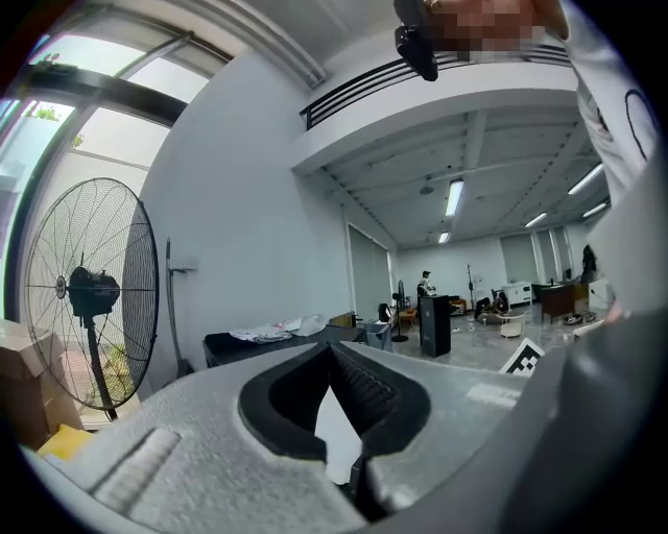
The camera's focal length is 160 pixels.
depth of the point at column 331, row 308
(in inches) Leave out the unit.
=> 73.9
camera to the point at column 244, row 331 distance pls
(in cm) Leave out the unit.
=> 65.0
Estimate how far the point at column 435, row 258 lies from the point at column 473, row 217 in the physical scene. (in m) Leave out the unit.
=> 1.878
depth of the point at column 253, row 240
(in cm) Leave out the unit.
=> 112.5
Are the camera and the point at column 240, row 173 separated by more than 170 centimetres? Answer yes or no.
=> no
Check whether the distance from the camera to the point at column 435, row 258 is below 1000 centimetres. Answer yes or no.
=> yes
